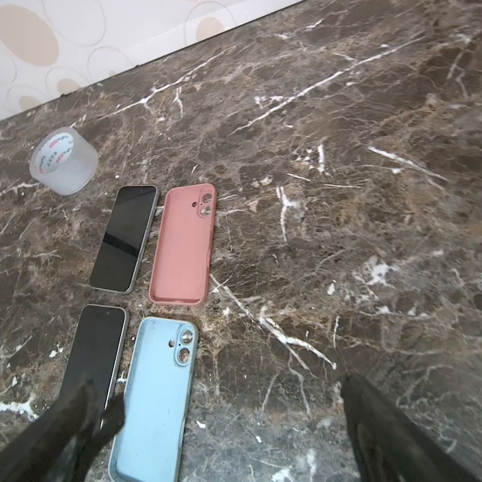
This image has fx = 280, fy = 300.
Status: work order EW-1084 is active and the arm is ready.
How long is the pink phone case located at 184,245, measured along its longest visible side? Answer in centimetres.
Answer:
15.1 centimeters
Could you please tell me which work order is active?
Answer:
The active work order is EW-1084.
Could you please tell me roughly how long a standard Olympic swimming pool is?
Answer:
50 metres
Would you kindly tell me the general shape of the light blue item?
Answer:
A rectangle with rounded corners
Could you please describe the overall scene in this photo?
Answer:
A brown marbled surface with white veins holds two dark-screened phones, two phone cases in pink and light blue, and a roll of tape. Dark, blurry gripper fingers reach in from the bottom edge, and a pale patterned surface is visible at the top left.
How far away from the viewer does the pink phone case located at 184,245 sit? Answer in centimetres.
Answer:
35.1 centimeters
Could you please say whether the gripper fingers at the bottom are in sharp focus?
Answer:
No, they look blurry
